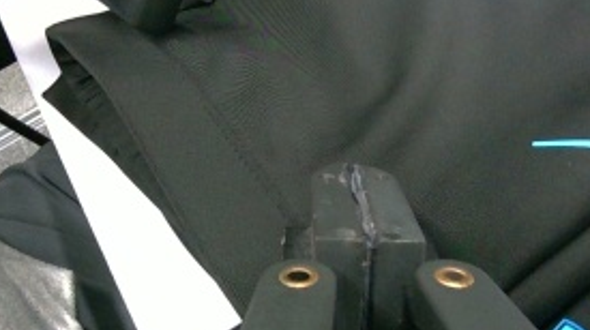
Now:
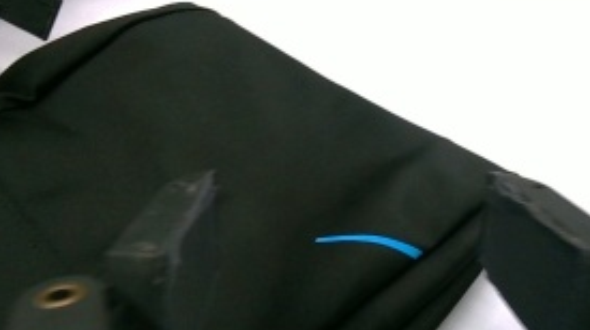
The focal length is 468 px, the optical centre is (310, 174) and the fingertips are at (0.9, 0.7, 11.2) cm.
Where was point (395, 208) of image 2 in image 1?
out of view
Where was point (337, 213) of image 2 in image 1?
[560, 113]
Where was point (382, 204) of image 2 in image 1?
out of view
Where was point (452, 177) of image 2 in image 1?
out of view
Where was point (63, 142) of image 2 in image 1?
[247, 39]
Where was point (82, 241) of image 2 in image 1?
[285, 149]
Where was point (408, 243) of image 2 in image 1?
out of view
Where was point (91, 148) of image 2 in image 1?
[272, 42]
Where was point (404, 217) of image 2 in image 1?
out of view
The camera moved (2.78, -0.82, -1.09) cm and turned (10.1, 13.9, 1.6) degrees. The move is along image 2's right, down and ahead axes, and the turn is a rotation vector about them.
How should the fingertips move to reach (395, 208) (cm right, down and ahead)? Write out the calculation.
Same point in image 1: out of view, so can't triangulate
Depth ≈ 15.8 cm
Right of the camera = (x - centre x) × depth / focal length = (395 - 310) × 15.8 / 468 = 2.9 cm
Down from the camera = (y - centre y) × depth / focal length = (208 - 174) × 15.8 / 468 = 1.1 cm
From the fingertips = (right, down, depth) - fingertips = (2.9, 1.1, 15.8) - (0.9, 0.7, 11.2) = (2.0, 0.4, 4.6) cm
Would closing now pinch that exact spot? no
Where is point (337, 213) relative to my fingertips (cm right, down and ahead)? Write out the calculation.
Same point in image 1: (560, 113)
Lens distortion: small
With the camera's turn undone = (560, 113) rotated by (-10.1, -13.9, -1.6) degrees = (427, 193)
Parallax in x = 427 - 337 = 90 px
Pixels from centre = 427 - 310 = 117 px
Depth = (focal length × move right - pixels from centre × move ahead) / parallax = (468 × 2.78 - 117 × (-1.09)) / 90 = (1301.04 - (-127.53)) / 90 = 1428.57 / 90 = 15.9 cm
Right of the camera = (x - centre x) × depth / focal length = (337 - 310) × 15.9 / 468 = 0.9 cm
Down from the camera = (y - centre y) × depth / focal length = (213 - 174) × 15.9 / 468 = 1.3 cm
From the fingertips = (right, down, depth) - fingertips = (0.9, 1.3, 15.9) - (0.9, 0.7, 11.2) = (0.0, 0.6, 4.7) cm
Would closing now pinch that exact spot? no
